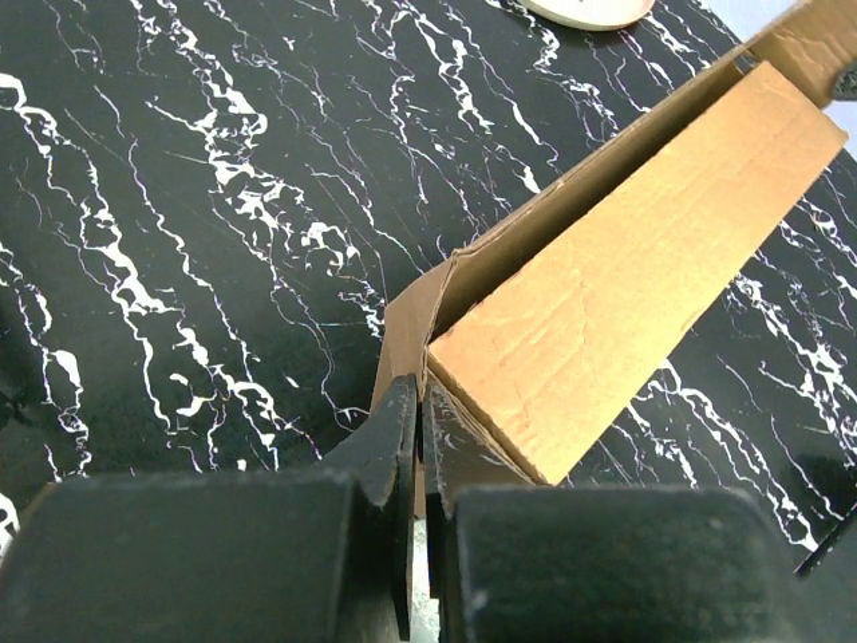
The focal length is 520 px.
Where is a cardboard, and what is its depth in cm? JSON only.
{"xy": [552, 355], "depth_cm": 19.0}
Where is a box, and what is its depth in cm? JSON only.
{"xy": [545, 322], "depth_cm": 19.5}
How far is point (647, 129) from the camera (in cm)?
25.0
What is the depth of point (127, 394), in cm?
31.5
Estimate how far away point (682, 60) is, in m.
0.572
